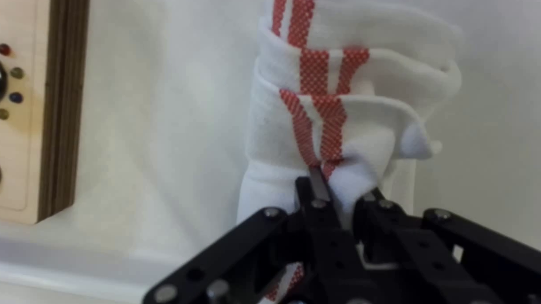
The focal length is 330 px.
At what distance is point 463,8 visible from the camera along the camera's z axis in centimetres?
16.8

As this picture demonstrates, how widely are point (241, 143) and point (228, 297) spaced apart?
0.114m

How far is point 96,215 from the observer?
20.5cm

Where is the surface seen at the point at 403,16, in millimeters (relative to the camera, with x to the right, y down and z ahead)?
(52, -53, 128)

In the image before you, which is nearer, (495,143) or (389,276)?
(389,276)

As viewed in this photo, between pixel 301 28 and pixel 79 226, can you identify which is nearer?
pixel 301 28

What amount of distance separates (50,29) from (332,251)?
16.6 cm

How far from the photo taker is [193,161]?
0.194 m

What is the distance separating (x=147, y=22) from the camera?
0.181 m

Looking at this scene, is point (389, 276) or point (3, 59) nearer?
point (389, 276)

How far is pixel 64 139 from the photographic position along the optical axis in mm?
185

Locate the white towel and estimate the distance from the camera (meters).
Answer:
[271, 141], 0.152 meters

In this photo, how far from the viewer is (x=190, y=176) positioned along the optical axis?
0.641ft

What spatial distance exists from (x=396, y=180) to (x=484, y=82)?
0.237ft

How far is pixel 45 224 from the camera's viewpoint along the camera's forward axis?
209 millimetres

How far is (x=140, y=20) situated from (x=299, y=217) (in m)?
0.139

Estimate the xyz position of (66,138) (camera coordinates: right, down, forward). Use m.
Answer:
(-0.116, -0.007, 0.187)

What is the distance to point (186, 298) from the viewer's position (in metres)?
0.080
